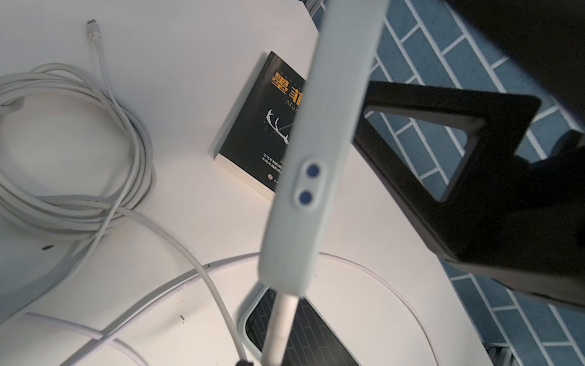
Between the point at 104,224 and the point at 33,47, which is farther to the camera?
the point at 33,47

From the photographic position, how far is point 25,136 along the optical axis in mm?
188

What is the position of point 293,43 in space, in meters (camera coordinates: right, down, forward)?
(-0.002, -0.216, 0.487)

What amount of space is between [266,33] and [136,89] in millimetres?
248

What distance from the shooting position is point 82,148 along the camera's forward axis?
210mm

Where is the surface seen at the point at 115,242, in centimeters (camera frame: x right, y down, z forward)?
(-13.4, 4.2, 20.0)

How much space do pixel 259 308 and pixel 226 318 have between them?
0.031 meters

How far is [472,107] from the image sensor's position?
10.6cm

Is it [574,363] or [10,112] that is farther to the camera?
[574,363]

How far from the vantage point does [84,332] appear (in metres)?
0.167

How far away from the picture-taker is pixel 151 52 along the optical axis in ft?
0.960

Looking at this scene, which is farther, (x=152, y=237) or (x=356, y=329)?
(x=356, y=329)

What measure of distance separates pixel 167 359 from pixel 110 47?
0.875 ft

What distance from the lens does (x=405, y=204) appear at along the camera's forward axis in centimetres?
10.8

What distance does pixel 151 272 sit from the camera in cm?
20.7

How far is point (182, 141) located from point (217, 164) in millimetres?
40

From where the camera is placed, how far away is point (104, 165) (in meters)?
0.216

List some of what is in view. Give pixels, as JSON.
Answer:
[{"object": "cable", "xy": [278, 326]}]
